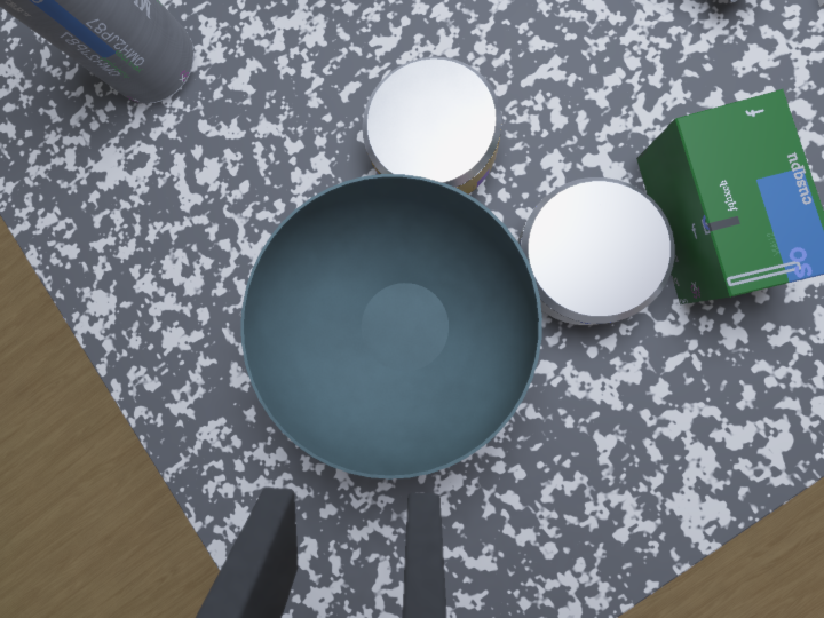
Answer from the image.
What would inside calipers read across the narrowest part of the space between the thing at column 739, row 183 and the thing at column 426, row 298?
9.6 centimetres.

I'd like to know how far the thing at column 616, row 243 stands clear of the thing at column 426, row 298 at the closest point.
1.6 centimetres.

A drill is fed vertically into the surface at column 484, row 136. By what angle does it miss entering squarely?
1°.

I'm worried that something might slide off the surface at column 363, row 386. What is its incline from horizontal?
43°.

